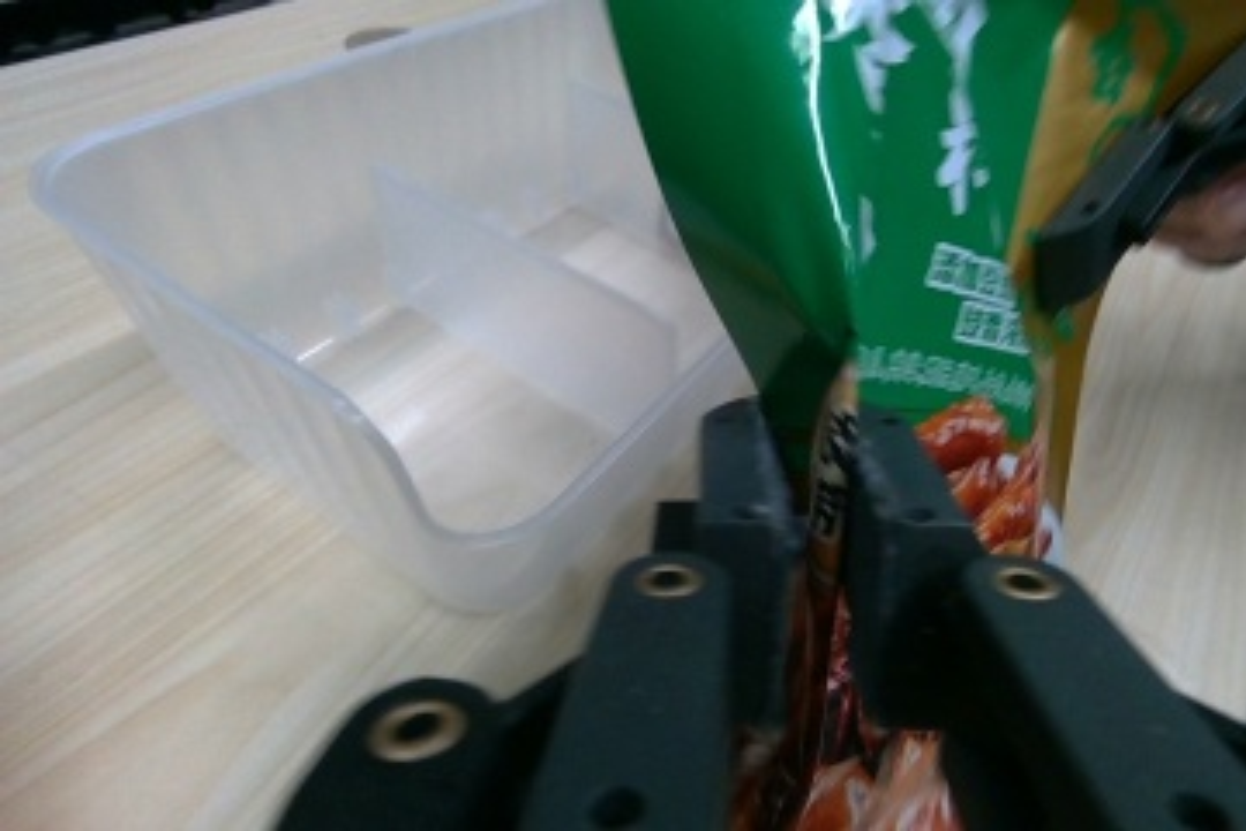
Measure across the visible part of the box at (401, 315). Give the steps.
Real size ≈ 16.9 cm
Edge pixels: (304, 70), (516, 604)
Apparent size = √((516 - 304)² + (604 - 70)²) = 575 px
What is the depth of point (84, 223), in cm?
16.7
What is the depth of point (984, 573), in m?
0.071
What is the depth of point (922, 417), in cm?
12.2
